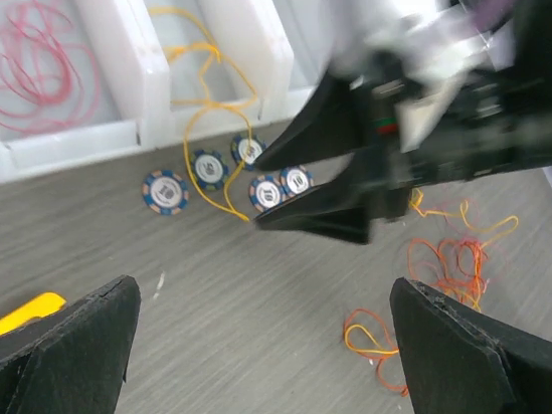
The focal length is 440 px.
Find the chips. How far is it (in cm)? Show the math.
Pixel: (166, 190)
Endpoints: (142, 192), (188, 192)
Size in the image = 188 - 142 = 46 px
True size ~ 4.0 cm
Distance = focal length * true size / size in the image = 440 * 4.0 / 46 = 38.3 cm
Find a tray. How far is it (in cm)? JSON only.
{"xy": [69, 149], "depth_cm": 31.0}
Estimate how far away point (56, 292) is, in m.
0.324
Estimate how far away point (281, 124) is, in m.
0.466
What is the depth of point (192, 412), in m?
0.357
